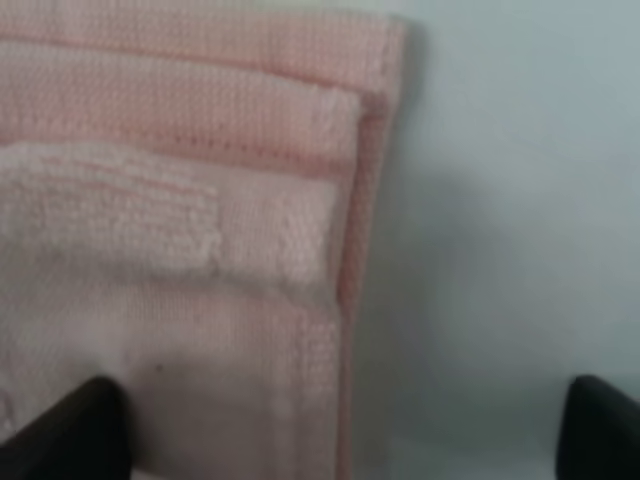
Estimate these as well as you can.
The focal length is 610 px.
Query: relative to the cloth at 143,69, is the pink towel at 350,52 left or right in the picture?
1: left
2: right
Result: 2
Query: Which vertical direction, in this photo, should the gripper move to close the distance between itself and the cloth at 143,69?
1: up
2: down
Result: 1
